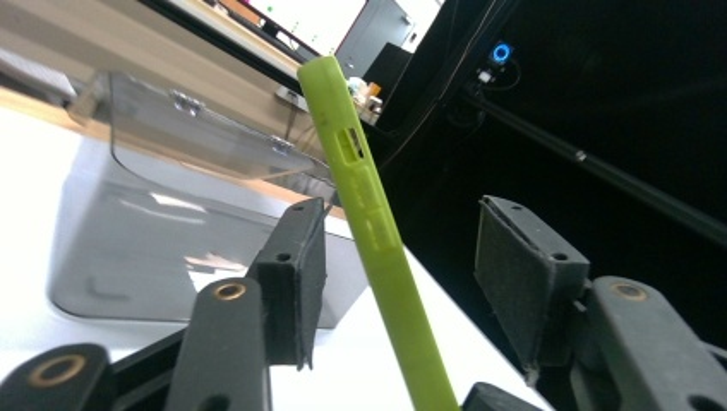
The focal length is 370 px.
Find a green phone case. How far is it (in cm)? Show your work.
Position in the image: (326, 95)
Edge pixels: (357, 244), (396, 230)
Apparent size = √((396 - 357)² + (244 - 230)²) = 41 px
Real size ≈ 1.2 cm
Depth = focal length · real size / apparent size = 370 · 1.2 / 41 = 10.8 cm
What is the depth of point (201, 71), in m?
1.354
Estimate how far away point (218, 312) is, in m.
0.061
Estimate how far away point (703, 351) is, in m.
0.054
